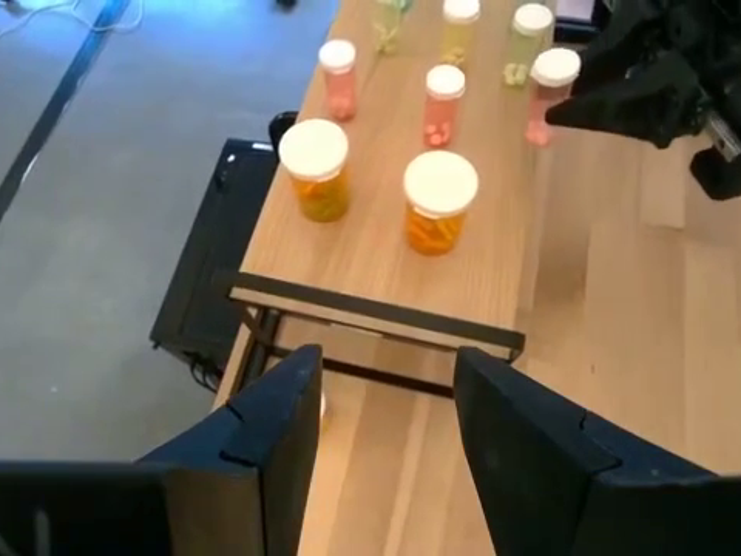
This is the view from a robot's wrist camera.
1. With y growing downward, would a filter keeping objects whose y is greater than the y of the white cap @ (442, 176) keep the small pink-red medicine bottle @ (335, 54)?
(a) no (b) yes
(a) no
2. If x-coordinates increased from the right edge toward the left edge, would the small pink medicine bottle @ (554, 70) have a higher x-coordinate than the small pink-red medicine bottle @ (335, 54)?
(a) no (b) yes
(a) no
3. Trimming a strip off just one side edge, which side, right or left, would you crop to cut out the small pink-red medicine bottle @ (335, 54) but keep the small pink medicine bottle @ (554, 70)?
(a) right (b) left
(b) left
4. Which of the white cap @ (442, 176) or the small pink medicine bottle @ (554, 70) survives longer if the picture is cropped upward from its bottom?
(a) the small pink medicine bottle (b) the white cap
(a) the small pink medicine bottle
